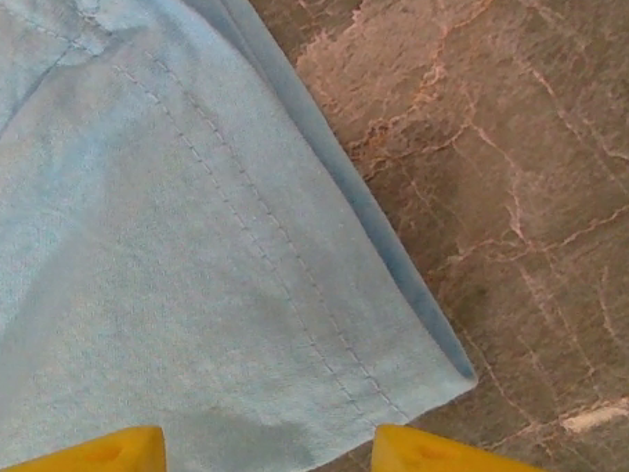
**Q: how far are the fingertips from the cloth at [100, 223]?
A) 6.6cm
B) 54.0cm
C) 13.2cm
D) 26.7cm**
A)

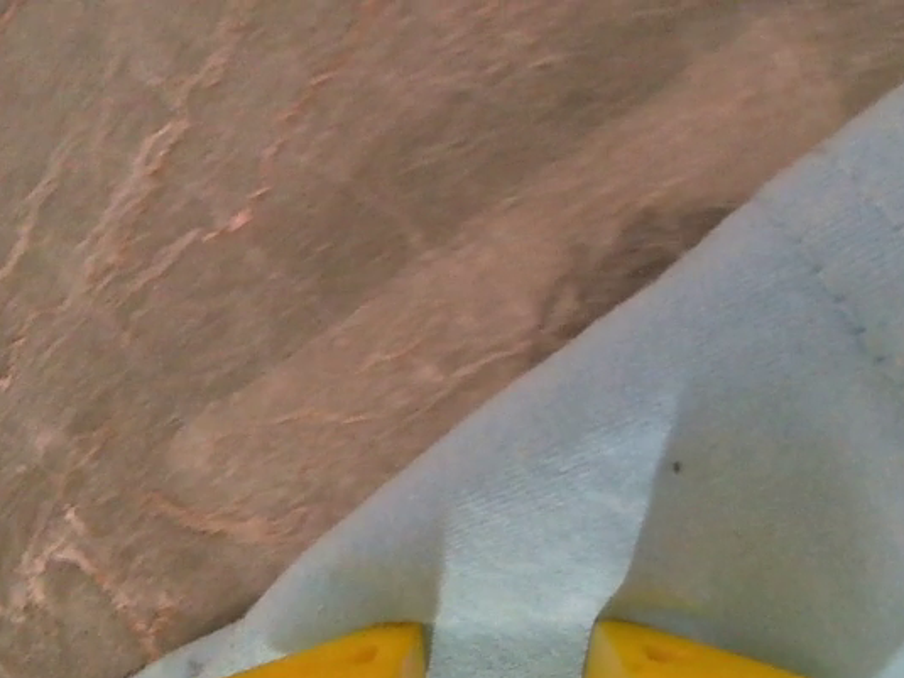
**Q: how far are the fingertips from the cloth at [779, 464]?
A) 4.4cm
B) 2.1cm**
A)

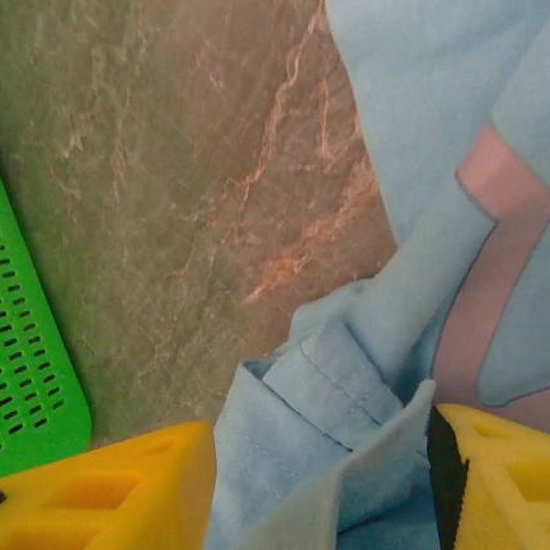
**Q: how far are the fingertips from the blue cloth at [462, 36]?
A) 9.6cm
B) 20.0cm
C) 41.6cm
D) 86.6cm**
A)

